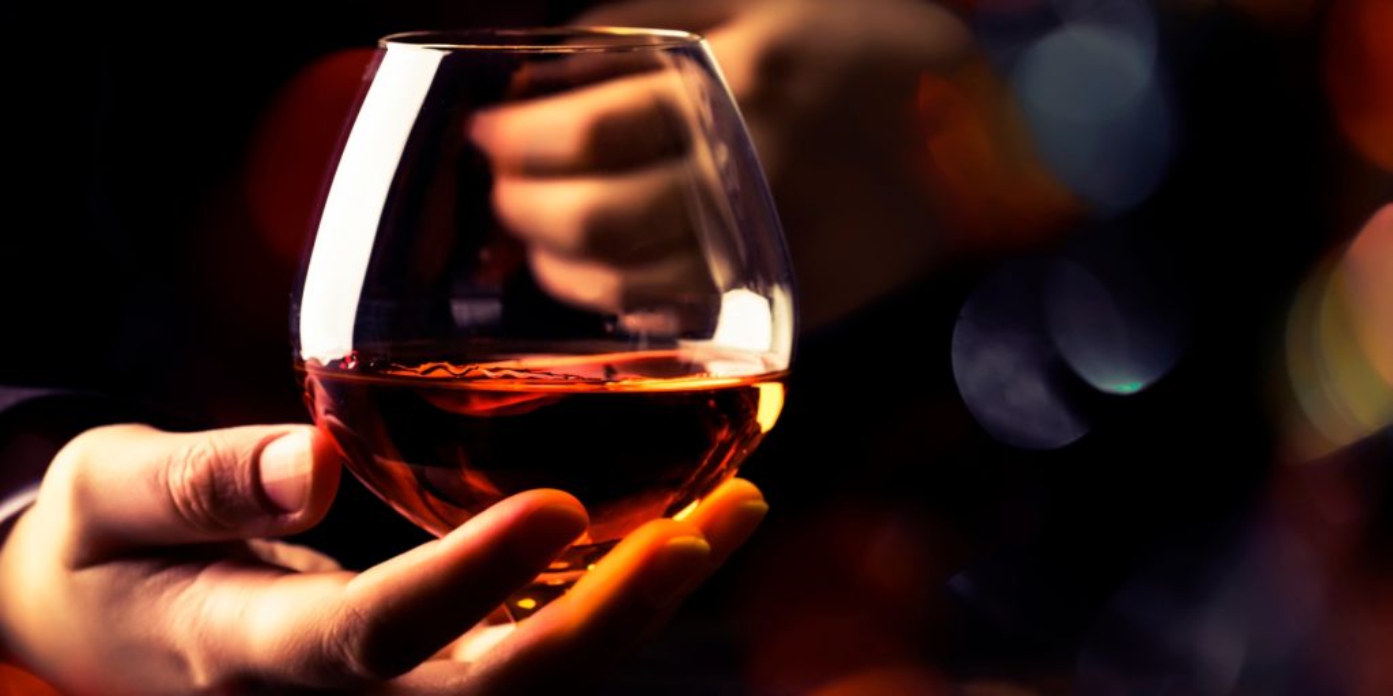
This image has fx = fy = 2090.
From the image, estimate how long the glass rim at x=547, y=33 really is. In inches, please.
2.5 in
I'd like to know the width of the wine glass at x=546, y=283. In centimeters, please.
9.1 cm
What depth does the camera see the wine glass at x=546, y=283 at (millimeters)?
409 mm
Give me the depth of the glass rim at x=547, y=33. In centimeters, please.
40.4 cm
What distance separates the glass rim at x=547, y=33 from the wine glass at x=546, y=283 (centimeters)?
4.8 cm
